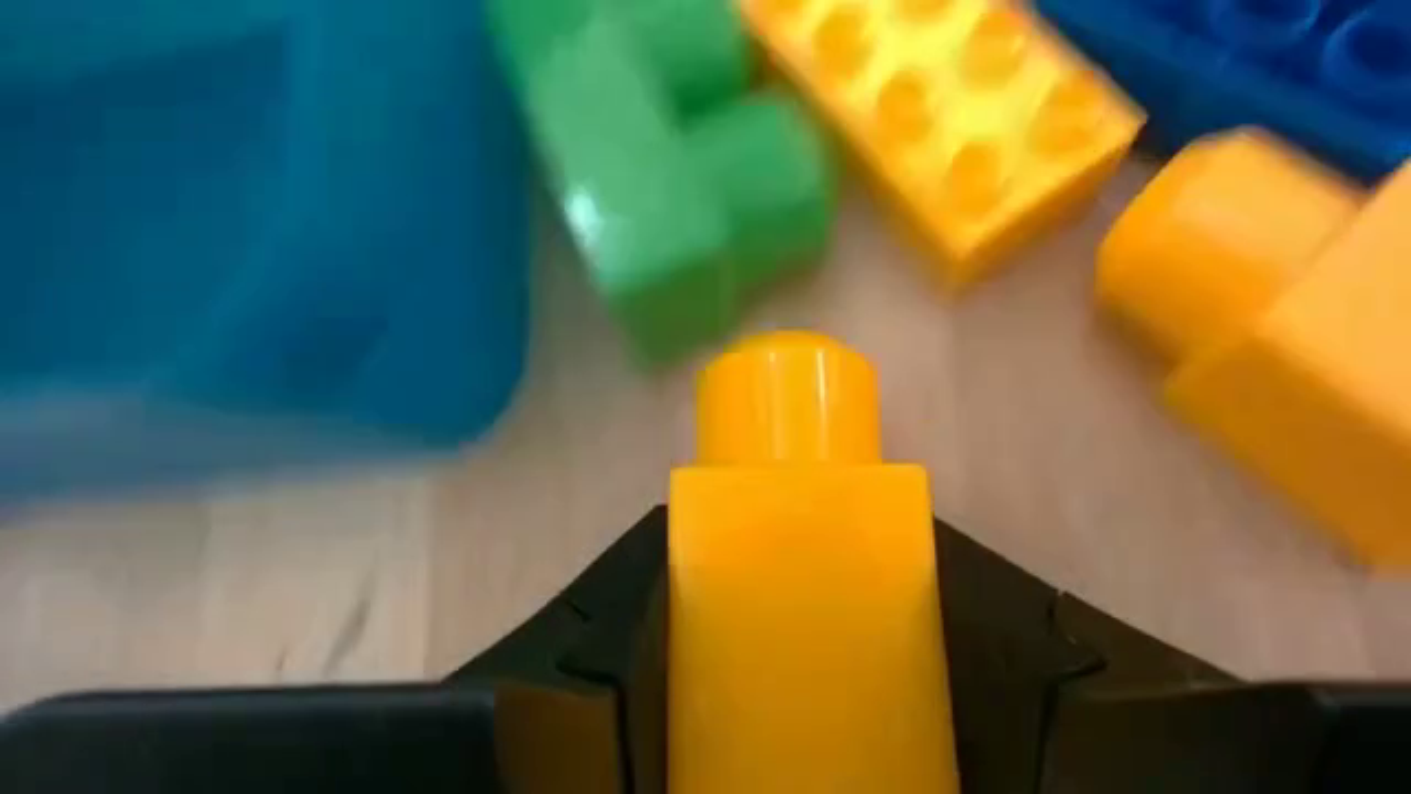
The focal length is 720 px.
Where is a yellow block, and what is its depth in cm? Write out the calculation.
Location: (805, 676)
Edge pixels: (669, 563), (935, 563)
Span in pixels = 935 - 669 = 266 px
Real span ≈ 3.1 cm
Depth = focal length · real span / span in pixels = 720 · 3.1 / 266 = 8.4 cm
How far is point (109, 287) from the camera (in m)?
0.147
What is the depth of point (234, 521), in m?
0.128
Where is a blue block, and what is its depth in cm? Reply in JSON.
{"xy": [1222, 84], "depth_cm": 10.6}
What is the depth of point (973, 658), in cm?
7.3
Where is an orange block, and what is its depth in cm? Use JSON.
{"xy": [1257, 254], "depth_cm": 8.2}
